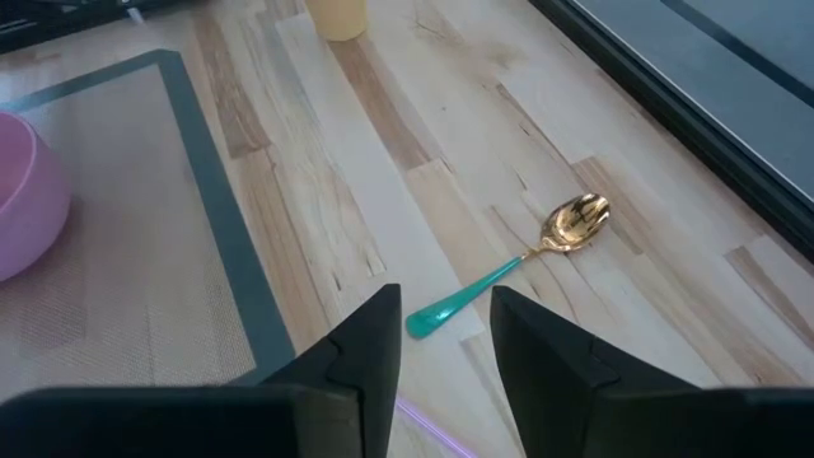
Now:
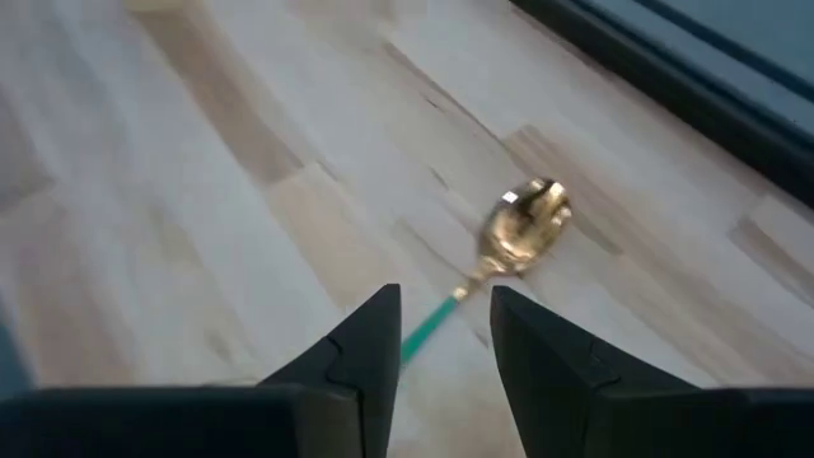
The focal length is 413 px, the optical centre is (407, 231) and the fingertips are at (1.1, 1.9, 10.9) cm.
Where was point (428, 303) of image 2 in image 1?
[503, 259]
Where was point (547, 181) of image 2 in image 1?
[596, 195]
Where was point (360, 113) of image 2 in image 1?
[473, 131]
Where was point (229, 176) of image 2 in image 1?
[381, 159]
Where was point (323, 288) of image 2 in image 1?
[435, 238]
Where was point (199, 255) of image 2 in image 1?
[357, 204]
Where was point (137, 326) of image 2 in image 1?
[317, 240]
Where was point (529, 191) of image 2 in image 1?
[583, 200]
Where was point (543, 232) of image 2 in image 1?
[589, 227]
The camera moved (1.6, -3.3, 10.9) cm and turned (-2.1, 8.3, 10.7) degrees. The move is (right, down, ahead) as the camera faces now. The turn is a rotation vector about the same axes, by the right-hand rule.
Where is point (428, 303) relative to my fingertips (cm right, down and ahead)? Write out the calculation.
Same point in image 1: (503, 259)
Lens distortion: small
With the camera's turn undone = (503, 259) rotated by (2.1, -8.3, -10.7) degrees = (444, 231)
Parallax in y = 231 - 303 = -72 px
Pixels from centre = 231 - 231 = 0 px
Depth = (focal length * move down - pixels from centre * move ahead) / parallax = (413 * (-3.3) - 0 * 10.9) / (-72) = (-1362.9 - 0) / (-72) = -1362.9 / (-72) = 18.9 cm
Right of the camera = (x - centre x) * depth / focal length = (428 - 407) * 18.9 / 413 = 1.0 cm
Down from the camera = (y - centre y) * depth / focal length = (303 - 231) * 18.9 / 413 = 3.3 cm
Offset = (right, down, depth) - fingertips = (1.0, 3.3, 18.9) - (1.1, 1.9, 10.9) = (-0.1, 1.4, 8.0) cm
Between the fingers? no
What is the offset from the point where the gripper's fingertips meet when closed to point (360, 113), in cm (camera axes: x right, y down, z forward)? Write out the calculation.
Same point in image 1: (473, 131)
Lens distortion: small
With the camera's turn undone = (473, 131) rotated by (2.1, -8.3, -10.7) degrees = (392, 111)
Parallax in x = 392 - 360 = 32 px
Pixels from centre = 392 - 407 = -15 px
Depth = (focal length * move right - pixels from centre * move ahead) / parallax = (413 * 1.6 - (-15) * 10.9) / 32 = (660.8 - (-163.5)) / 32 = 824.3 / 32 = 25.8 cm
Right of the camera = (x - centre x) * depth / focal length = (360 - 407) * 25.8 / 413 = -2.9 cm
Down from the camera = (y - centre y) * depth / focal length = (113 - 231) * 25.8 / 413 = -7.4 cm
Offset = (right, down, depth) - fingertips = (-2.9, -7.4, 25.8) - (1.1, 1.9, 10.9) = (-4.0, -9.3, 14.9) cm
Between the fingers? no
